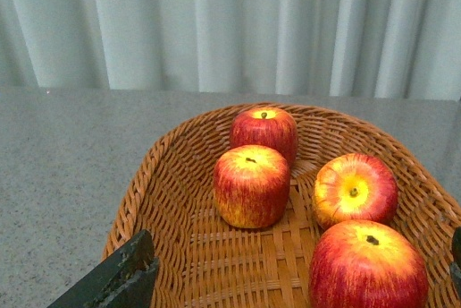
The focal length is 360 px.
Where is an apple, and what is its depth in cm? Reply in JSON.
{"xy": [368, 286], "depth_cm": 18.7}
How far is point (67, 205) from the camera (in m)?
0.357
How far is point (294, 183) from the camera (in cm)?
37.6
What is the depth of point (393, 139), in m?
0.350
